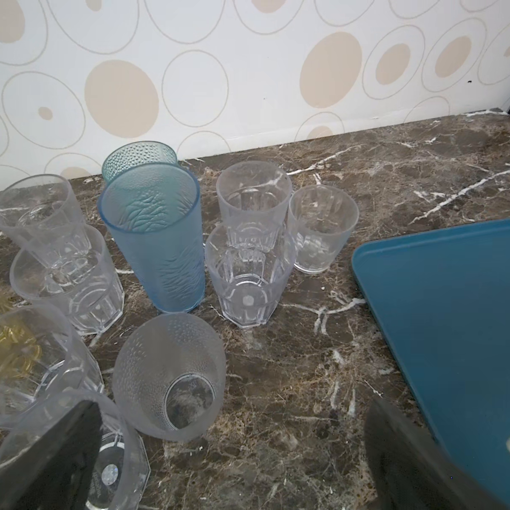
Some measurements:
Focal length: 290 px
If columns are counted from the image's right edge, is the smaller tumbler located at column 317, row 239's column number minus the blue tumbler located at column 150, row 200's negative or positive? negative
To place a caption next to the smaller tumbler located at column 317, row 239 inside the gap between the smaller tumbler located at column 317, row 239 and the gripper, should it sit to the left or right of the smaller tumbler located at column 317, row 239? left
If the gripper moved left, as seen from its wrist camera, would that carry it toward the blue tumbler located at column 150, row 200? yes
